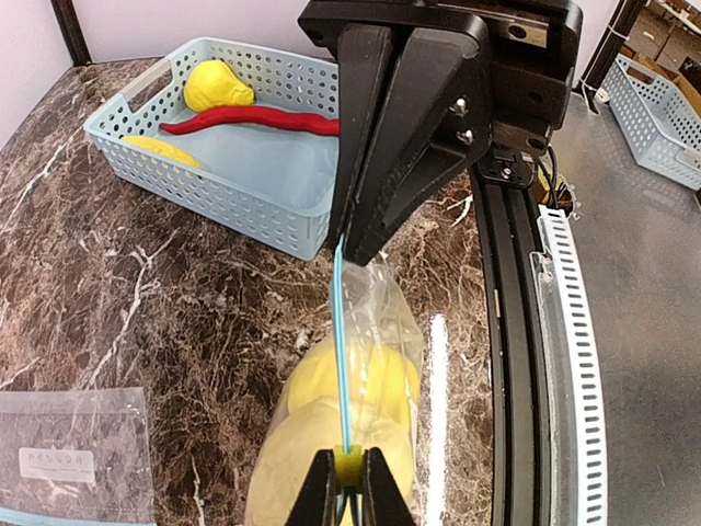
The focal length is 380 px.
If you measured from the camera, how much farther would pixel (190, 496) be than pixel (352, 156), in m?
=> About 0.12 metres.
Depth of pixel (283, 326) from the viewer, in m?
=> About 0.32 metres.
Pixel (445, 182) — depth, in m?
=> About 0.14 metres.
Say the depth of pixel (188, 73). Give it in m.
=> About 0.42 metres.
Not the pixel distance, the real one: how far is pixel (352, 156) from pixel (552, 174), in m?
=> About 0.43 metres.
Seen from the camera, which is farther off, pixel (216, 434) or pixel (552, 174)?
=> Pixel (552, 174).
